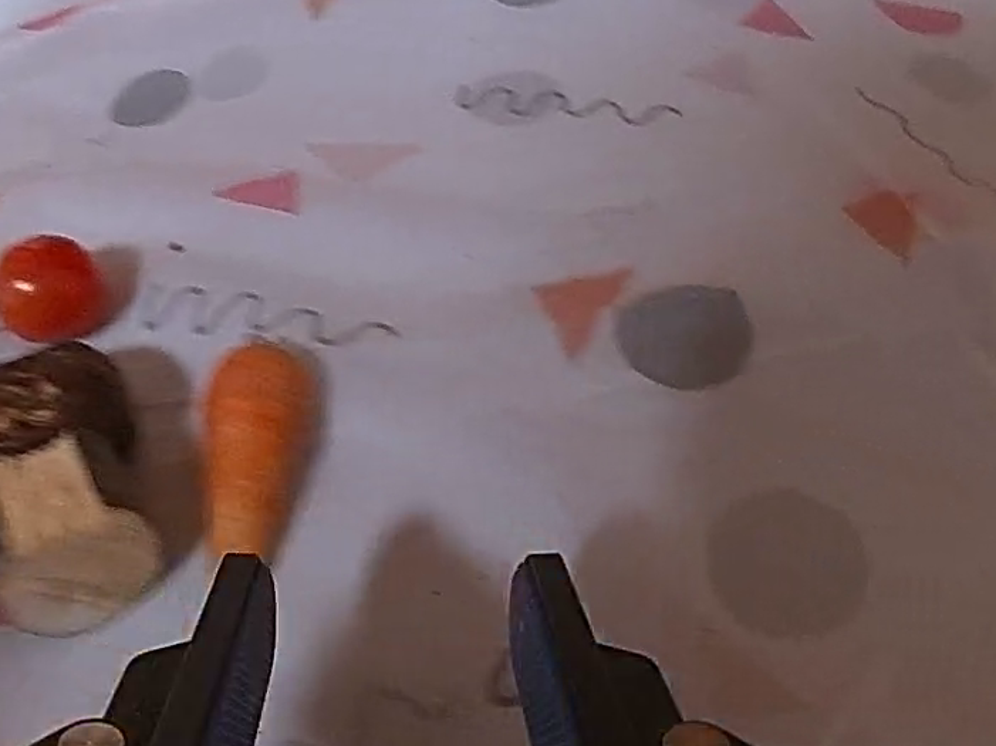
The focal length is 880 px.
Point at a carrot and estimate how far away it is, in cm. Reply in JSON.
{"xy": [263, 387], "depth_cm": 17.3}
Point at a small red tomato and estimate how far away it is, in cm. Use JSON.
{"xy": [41, 279], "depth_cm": 20.4}
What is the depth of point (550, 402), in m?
0.176
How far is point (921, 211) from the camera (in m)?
0.196
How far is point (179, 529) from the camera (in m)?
0.169
